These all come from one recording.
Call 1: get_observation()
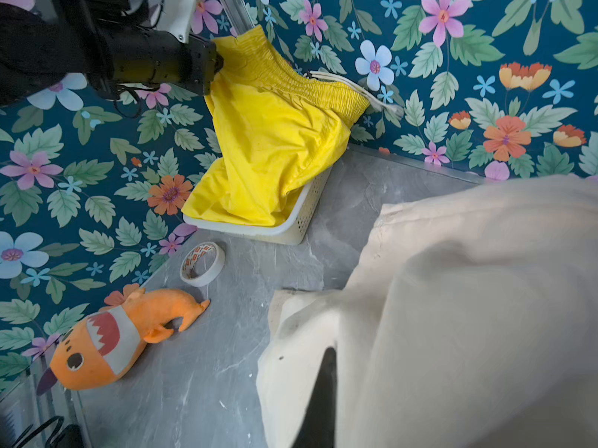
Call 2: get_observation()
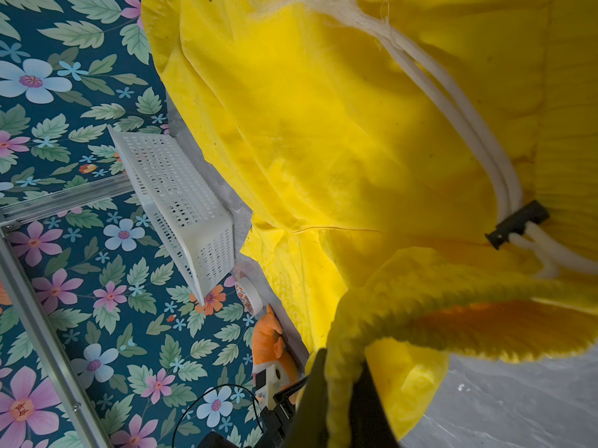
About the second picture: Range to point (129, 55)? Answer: about 49 centimeters
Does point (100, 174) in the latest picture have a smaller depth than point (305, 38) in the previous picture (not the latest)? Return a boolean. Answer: false
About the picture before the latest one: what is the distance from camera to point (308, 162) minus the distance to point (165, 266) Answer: about -24 centimeters
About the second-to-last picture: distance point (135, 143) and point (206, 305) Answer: about 37 centimeters
